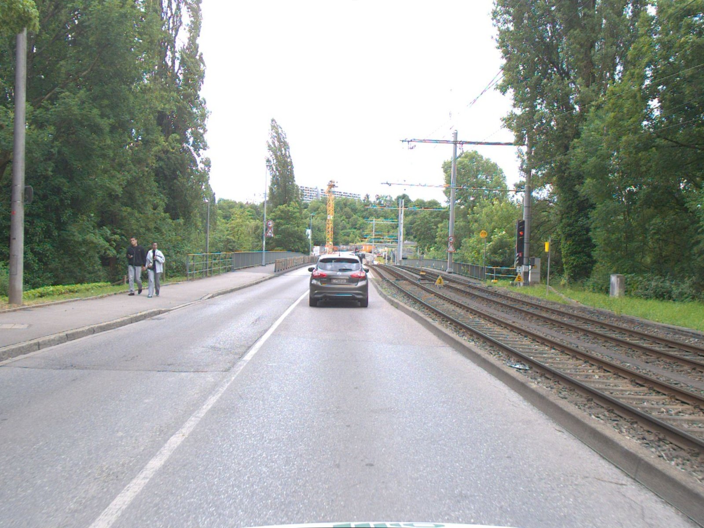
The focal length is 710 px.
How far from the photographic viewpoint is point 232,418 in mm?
6877

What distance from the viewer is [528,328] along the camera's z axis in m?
17.7

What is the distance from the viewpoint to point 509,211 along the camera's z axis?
51.9 metres

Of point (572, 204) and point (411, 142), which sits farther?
point (411, 142)

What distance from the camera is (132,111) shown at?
92.6 ft

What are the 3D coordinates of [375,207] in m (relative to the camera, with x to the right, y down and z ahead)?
(2.05, -4.69, 62.02)

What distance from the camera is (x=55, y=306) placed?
16.9 meters

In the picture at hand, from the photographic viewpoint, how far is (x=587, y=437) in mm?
6089

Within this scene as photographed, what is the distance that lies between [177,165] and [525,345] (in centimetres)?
3248

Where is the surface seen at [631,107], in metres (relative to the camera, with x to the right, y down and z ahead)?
(10.73, -5.73, 27.27)

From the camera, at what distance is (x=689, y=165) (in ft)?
104

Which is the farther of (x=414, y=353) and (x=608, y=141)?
(x=608, y=141)

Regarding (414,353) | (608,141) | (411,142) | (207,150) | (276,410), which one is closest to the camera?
(276,410)

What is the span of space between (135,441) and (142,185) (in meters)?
34.8

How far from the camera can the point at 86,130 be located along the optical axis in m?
25.3

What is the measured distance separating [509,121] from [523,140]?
2.26 metres

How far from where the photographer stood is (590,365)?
13.2 m

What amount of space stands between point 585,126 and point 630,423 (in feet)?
88.3

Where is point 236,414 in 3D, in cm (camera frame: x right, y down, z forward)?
(-114, 142, 702)

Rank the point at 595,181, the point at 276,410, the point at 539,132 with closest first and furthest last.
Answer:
the point at 276,410 < the point at 595,181 < the point at 539,132

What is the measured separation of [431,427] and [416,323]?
944cm

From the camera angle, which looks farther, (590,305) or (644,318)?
(590,305)

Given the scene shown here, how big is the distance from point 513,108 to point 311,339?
30.0 meters
